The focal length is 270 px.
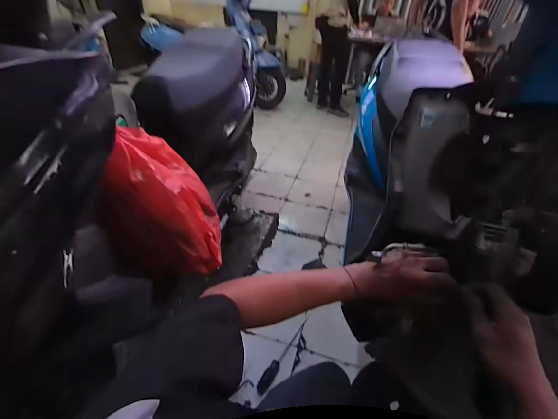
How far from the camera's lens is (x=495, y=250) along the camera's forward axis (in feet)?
1.32

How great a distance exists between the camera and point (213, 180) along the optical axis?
1.10m

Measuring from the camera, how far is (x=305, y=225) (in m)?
1.55

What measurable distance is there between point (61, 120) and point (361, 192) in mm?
910

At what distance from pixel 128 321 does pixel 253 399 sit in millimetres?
544

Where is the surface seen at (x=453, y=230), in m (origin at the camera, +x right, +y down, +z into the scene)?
(0.290, 0.035, 0.450)

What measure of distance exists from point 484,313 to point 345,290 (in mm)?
191

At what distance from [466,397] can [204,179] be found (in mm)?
961

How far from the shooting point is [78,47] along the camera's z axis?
1259 millimetres

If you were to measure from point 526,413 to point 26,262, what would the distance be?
0.68 metres

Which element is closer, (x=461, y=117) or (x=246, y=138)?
(x=461, y=117)

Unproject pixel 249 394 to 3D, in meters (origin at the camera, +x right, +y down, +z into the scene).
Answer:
(-0.095, 0.599, 0.875)

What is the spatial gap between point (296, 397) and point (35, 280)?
682 mm

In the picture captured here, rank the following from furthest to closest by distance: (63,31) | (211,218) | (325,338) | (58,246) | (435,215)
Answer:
(63,31) → (325,338) → (211,218) → (435,215) → (58,246)

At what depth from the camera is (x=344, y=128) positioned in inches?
101.41

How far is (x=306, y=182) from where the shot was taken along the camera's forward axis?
6.297ft

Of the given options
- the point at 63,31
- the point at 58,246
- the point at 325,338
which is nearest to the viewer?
the point at 58,246

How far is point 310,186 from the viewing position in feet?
6.19

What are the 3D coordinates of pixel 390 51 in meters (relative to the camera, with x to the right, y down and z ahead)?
(0.466, -0.660, 1.134)

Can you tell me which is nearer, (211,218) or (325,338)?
(211,218)

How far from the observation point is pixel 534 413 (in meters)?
0.33

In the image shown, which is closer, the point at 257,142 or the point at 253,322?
the point at 253,322

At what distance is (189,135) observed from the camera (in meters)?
0.99
